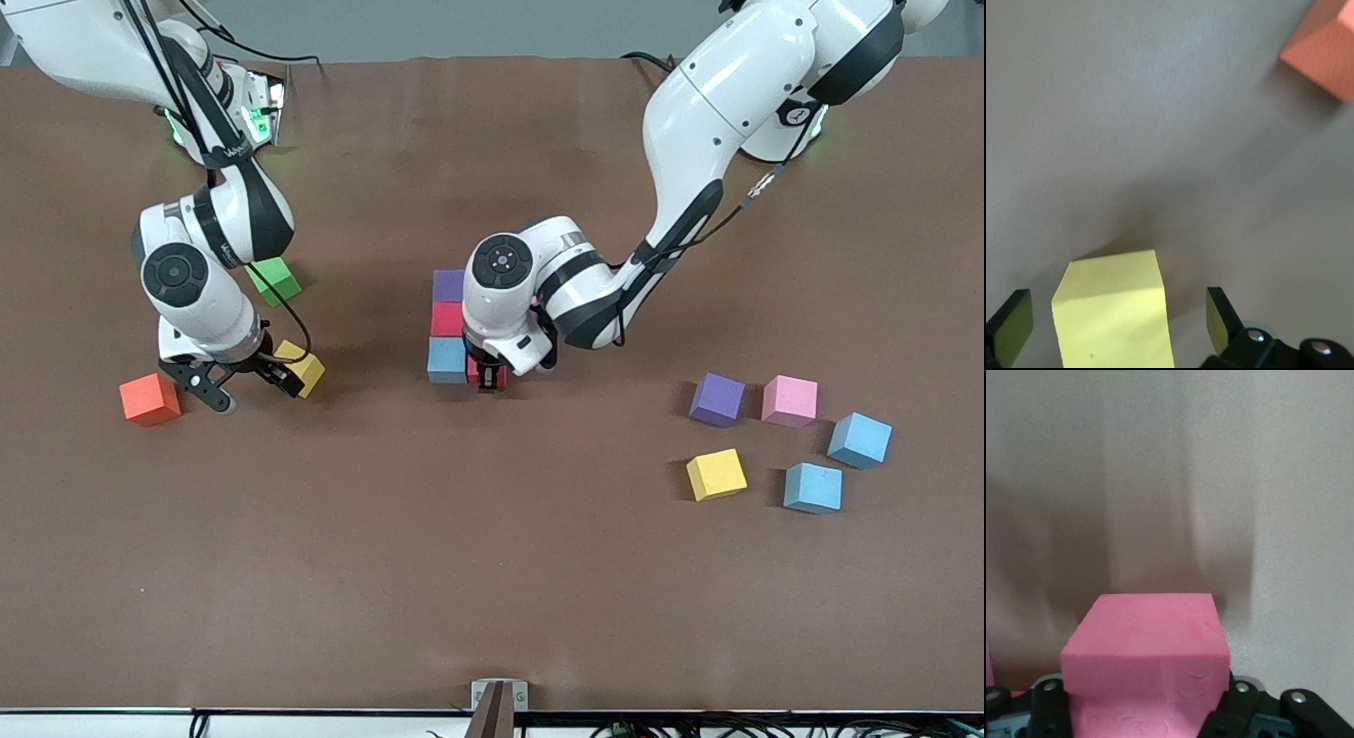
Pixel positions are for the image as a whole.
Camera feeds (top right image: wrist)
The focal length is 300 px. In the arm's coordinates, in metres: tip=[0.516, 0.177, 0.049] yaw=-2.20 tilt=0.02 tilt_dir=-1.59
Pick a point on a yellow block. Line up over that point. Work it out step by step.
Yellow block: at (1113, 313)
Going straight down, the gripper lands at: (1120, 285)
Offset right in the image ~ -0.004 m
Offset up in the image ~ -0.013 m
Image right, in the arm's axes = (cos(yaw), sin(yaw)) = (cos(-2.20), sin(-2.20)) = (-0.589, -0.808)
Image up, in the arm's axes = (-sin(yaw), cos(yaw)) = (0.808, -0.589)
Move = offset right * image right + offset up * image up = -0.004 * (-0.589, -0.808) + (-0.013) * (0.808, -0.589) = (-0.008, 0.011) m
Target = tip + move = (0.516, 0.177) + (-0.008, 0.011) = (0.508, 0.188) m
Length of the move = sqrt((-0.008)**2 + 0.011**2) = 0.014 m
Lined up before moving (within 0.02 m)? 0.014 < 0.02, so yes
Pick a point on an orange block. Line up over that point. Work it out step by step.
Orange block: at (1341, 50)
Going straight down, the gripper lands at: (1120, 285)
Offset right in the image ~ 0.130 m
Offset up in the image ~ 0.134 m
Image right, in the arm's axes = (cos(yaw), sin(yaw)) = (cos(-2.20), sin(-2.20)) = (-0.589, -0.808)
Image up, in the arm's axes = (-sin(yaw), cos(yaw)) = (0.808, -0.589)
Move = offset right * image right + offset up * image up = 0.130 * (-0.589, -0.808) + 0.134 * (0.808, -0.589) = (0.032, -0.184) m
Target = tip + move = (0.516, 0.177) + (0.032, -0.184) = (0.548, -0.007) m
Length of the move = sqrt(0.032**2 + (-0.184)**2) = 0.187 m
Lined up before moving (within 0.02 m)? 0.187 >= 0.02, so no
